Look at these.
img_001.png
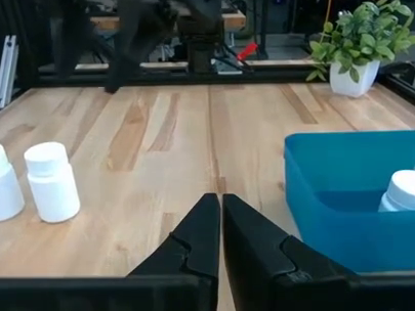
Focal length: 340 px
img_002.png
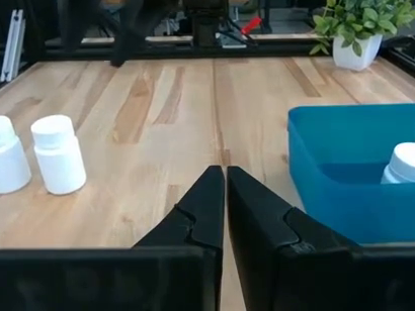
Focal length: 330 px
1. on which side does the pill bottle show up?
left
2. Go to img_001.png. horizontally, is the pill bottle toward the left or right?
left
